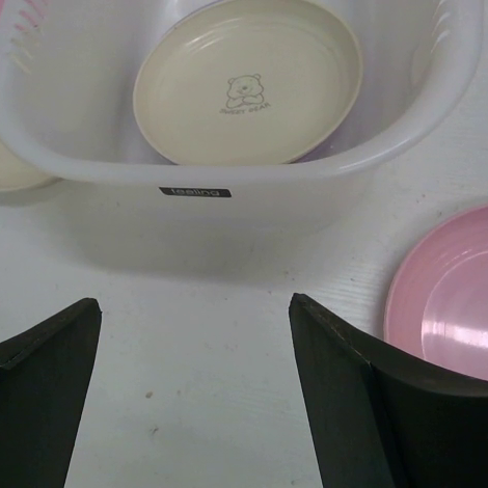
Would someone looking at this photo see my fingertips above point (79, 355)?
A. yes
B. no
A
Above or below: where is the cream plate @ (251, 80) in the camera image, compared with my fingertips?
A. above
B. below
A
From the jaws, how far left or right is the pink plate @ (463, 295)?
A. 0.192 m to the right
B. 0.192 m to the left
A
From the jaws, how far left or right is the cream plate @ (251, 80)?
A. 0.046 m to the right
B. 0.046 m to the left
A
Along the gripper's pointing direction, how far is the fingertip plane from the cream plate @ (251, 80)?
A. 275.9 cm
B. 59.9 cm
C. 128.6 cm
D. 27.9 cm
D
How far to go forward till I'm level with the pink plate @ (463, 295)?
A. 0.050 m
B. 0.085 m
B
